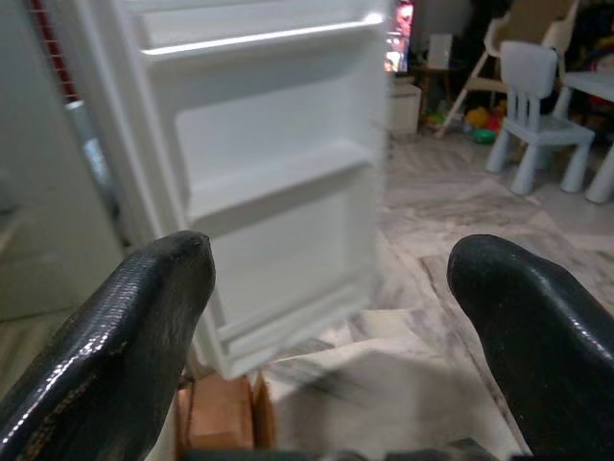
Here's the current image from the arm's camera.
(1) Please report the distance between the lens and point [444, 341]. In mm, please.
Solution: 1079 mm.
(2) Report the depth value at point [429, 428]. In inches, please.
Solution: 34.7 in.
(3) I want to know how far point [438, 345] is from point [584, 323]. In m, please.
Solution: 1.097 m.
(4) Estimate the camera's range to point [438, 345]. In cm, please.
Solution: 107.0 cm.
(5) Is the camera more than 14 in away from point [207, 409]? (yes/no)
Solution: Yes.
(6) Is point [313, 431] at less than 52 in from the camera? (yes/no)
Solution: Yes.
